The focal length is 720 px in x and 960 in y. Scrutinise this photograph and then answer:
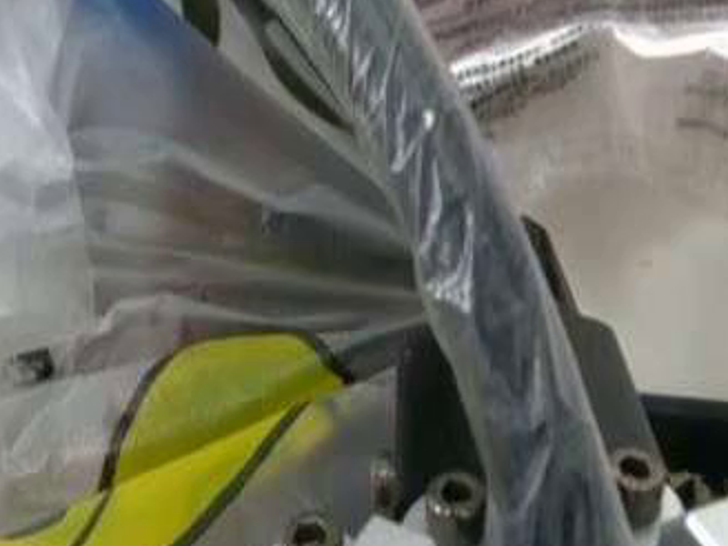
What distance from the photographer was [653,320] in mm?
446

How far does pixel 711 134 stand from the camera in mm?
322

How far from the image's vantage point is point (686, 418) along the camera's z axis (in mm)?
459

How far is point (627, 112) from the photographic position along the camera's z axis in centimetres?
35.2

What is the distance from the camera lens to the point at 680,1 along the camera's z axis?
31.0 cm

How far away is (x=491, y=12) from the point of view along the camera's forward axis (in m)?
0.362

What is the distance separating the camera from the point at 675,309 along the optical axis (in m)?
0.435
